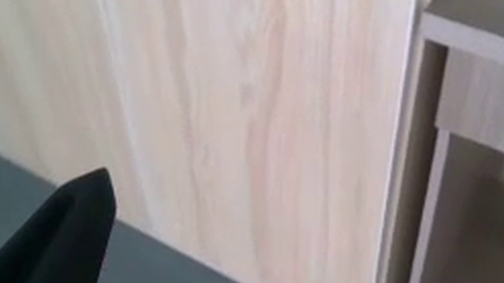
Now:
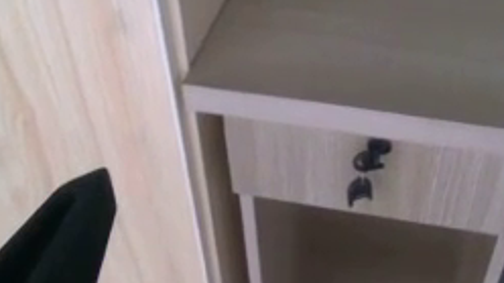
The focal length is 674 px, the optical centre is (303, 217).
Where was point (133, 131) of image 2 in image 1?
[365, 48]
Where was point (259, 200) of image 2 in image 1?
[454, 138]
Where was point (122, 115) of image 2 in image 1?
[361, 31]
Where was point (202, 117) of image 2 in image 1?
[429, 45]
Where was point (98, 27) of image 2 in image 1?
out of view
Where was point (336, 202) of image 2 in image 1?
out of view
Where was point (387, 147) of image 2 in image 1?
out of view
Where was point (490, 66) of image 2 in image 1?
out of view
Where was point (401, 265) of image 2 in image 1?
out of view
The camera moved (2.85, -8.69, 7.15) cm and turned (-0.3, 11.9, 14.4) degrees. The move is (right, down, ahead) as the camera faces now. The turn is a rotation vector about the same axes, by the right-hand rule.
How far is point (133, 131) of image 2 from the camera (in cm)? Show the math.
Match in image 1: (365, 48)
Lens distortion: small
Without the rotation = (365, 48) rotated by (0.3, -11.9, -14.4) degrees = (181, 50)
Parallax in y = 50 - 131 = -81 px
Pixels from centre = 50 - 217 = -167 px
Depth = (focal length * move down - pixels from centre * move ahead) / parallax = (674 * (-8.69) - (-167) * 7.15) / (-81) = (-5857.06 - (-1194.05)) / (-81) = -4663.01 / (-81) = 57.6 cm
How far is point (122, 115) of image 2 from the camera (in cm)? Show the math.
Match in image 1: (361, 31)
Lens distortion: small
Without the rotation = (361, 31) rotated by (0.3, -11.9, -14.4) degrees = (173, 34)
Parallax in y = 34 - 115 = -81 px
Pixels from centre = 34 - 217 = -183 px
Depth = (focal length * move down - pixels from centre * move ahead) / parallax = (674 * (-8.69) - (-183) * 7.15) / (-81) = (-5857.06 - (-1308.45)) / (-81) = -4548.61 / (-81) = 56.2 cm
